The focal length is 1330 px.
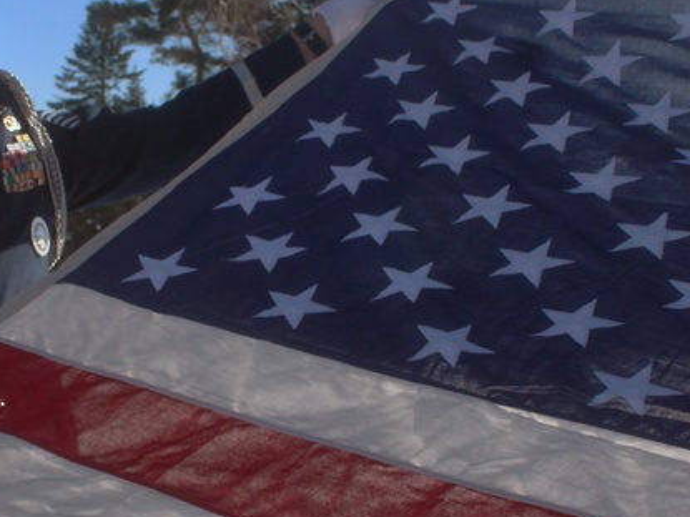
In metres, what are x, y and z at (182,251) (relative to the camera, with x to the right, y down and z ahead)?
(-0.28, -0.01, 2.27)

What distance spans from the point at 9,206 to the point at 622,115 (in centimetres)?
107

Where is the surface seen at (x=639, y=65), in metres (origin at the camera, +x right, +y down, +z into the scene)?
(0.51, -0.33, 2.37)

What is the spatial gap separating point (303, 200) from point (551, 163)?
414 mm

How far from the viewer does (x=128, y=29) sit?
19.1 m

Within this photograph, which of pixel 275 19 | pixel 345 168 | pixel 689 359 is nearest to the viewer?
pixel 689 359

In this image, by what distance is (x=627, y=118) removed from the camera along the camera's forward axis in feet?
7.46

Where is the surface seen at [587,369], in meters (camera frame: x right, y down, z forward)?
(0.34, 0.16, 1.91)

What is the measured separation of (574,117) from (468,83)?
23 cm

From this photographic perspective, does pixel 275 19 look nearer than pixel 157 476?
No

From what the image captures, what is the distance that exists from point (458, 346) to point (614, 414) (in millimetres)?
256

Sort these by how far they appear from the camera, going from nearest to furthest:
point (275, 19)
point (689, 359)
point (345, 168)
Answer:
point (689, 359) < point (345, 168) < point (275, 19)

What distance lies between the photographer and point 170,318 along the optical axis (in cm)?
215

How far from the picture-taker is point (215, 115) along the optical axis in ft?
8.94

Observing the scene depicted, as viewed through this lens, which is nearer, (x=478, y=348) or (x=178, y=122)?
(x=478, y=348)

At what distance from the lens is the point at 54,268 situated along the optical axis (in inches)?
94.1

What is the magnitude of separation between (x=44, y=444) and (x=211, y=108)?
0.98 m

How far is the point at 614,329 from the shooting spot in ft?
6.41

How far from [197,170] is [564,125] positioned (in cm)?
64

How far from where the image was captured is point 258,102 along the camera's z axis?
2.66 m

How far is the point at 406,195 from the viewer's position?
223 cm

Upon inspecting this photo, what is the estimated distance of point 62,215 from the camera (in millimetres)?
2492
